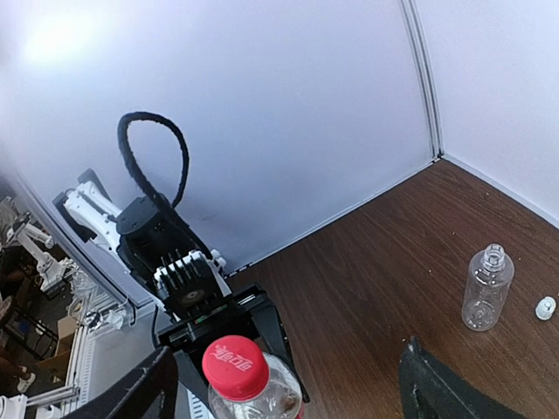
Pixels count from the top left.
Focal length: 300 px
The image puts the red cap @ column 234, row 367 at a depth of 12.2 centimeters.
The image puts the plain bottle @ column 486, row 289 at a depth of 32.1 centimeters.
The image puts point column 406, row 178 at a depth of 75.8 centimeters.
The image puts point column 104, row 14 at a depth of 41.3 centimeters.
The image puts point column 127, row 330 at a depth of 69.2 centimeters.
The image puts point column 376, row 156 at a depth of 76.6 centimeters.
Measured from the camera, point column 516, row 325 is 35.8 centimeters away.
